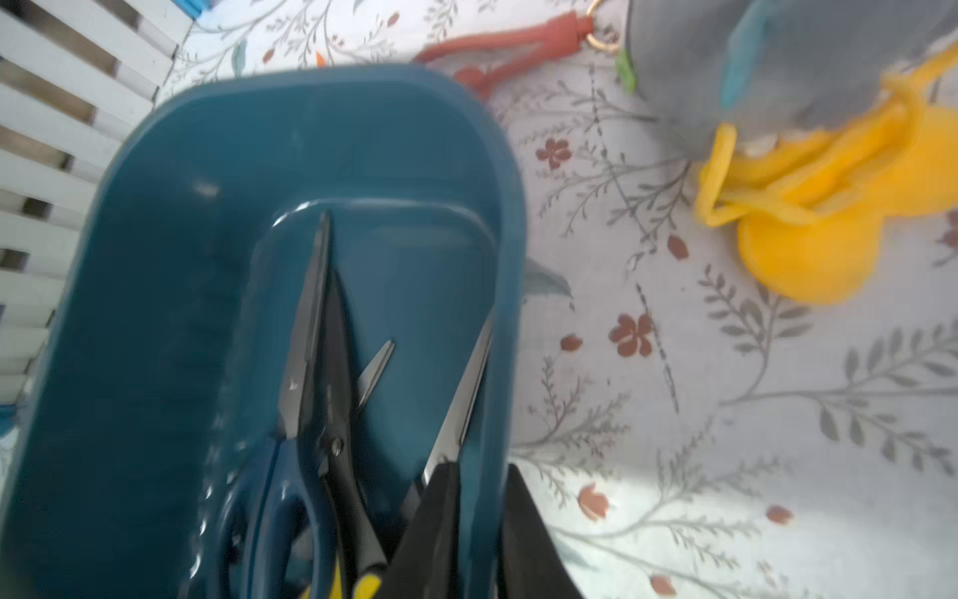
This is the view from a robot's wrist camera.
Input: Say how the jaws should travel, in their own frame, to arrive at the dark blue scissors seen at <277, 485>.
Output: 0.082 m left, 0.039 m down and 0.027 m forward
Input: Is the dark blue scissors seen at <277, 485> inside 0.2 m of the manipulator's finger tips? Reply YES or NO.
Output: YES
